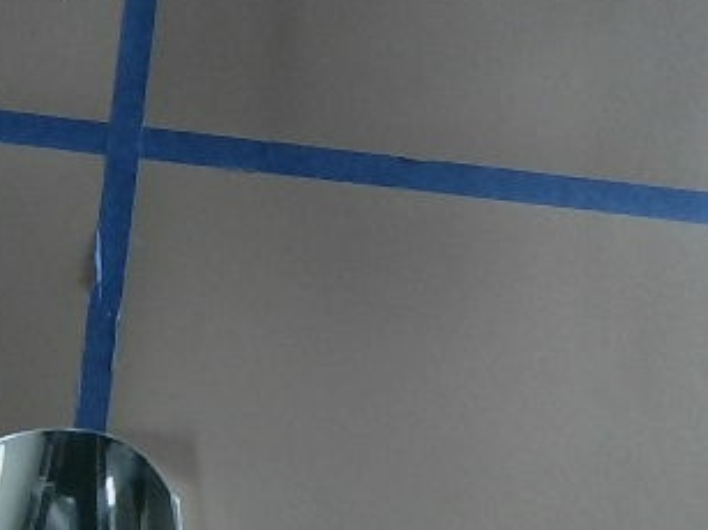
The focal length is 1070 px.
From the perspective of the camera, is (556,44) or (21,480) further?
(556,44)

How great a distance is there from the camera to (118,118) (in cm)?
32.7

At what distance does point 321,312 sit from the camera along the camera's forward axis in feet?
1.081

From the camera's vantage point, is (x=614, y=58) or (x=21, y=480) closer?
(x=21, y=480)

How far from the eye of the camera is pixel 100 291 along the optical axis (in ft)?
1.071

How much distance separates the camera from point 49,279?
0.326 meters

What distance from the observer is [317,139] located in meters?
0.330

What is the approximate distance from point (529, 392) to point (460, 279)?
0.041 m

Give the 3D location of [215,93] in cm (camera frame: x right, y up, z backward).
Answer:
(-4.3, 5.3, -32.9)

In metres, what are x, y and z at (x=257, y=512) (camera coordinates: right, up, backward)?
(-0.030, -0.077, -0.328)

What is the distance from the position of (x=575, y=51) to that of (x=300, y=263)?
10.9 cm

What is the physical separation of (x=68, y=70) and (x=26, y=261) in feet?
0.196

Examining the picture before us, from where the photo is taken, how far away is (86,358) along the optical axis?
0.326m

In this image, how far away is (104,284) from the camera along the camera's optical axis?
1.071ft

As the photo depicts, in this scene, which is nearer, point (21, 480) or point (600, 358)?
point (21, 480)

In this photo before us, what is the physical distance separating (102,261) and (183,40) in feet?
0.238

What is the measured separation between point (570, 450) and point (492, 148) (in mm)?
98

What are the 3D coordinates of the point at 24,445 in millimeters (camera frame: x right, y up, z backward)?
(-98, -54, -316)

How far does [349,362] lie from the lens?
33.0 centimetres

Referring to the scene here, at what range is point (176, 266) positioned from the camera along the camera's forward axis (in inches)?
12.90

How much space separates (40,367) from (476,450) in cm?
13.6
